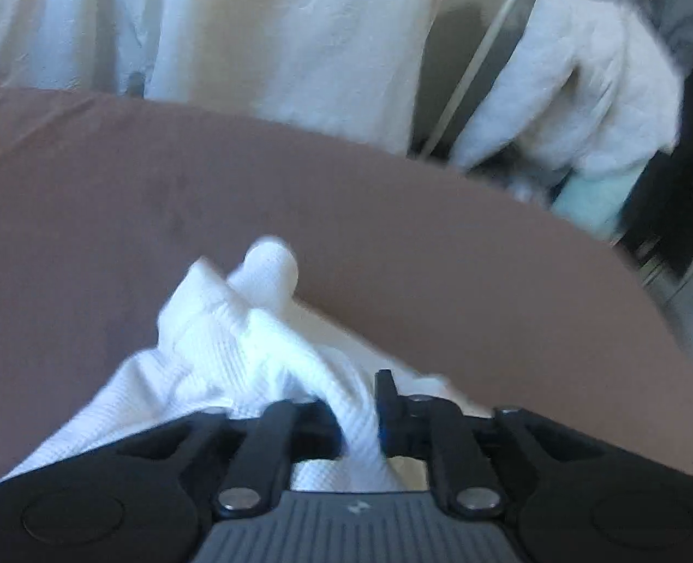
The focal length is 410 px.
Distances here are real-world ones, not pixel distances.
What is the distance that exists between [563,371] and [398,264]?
0.138m

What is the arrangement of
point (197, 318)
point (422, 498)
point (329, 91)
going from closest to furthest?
point (422, 498) → point (197, 318) → point (329, 91)

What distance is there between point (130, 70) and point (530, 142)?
2.797 feet

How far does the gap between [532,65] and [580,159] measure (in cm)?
30.1

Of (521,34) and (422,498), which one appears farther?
(521,34)

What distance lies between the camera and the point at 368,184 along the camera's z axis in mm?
322

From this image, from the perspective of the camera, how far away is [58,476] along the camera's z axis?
0.056m

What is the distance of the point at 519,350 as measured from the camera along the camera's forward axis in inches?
9.69

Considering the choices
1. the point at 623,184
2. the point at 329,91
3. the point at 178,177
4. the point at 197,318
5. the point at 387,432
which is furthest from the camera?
the point at 623,184

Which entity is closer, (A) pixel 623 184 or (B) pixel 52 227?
(B) pixel 52 227

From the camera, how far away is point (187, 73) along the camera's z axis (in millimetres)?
514

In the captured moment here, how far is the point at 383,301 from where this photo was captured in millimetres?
232

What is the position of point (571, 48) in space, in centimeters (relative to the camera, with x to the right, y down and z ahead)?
(45.7, -49.0, 65.1)

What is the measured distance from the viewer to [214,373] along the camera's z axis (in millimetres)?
139

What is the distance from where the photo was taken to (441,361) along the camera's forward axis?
8.49 inches

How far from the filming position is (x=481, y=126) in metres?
0.814

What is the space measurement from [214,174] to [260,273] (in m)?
0.118

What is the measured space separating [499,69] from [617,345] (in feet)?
2.269

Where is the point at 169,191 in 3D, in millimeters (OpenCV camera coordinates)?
(-109, -57, 232)

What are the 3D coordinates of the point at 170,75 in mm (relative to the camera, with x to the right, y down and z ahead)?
(-259, -307, 509)

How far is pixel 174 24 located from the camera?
0.467 metres

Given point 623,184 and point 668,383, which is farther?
point 623,184

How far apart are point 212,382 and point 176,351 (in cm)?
2.2
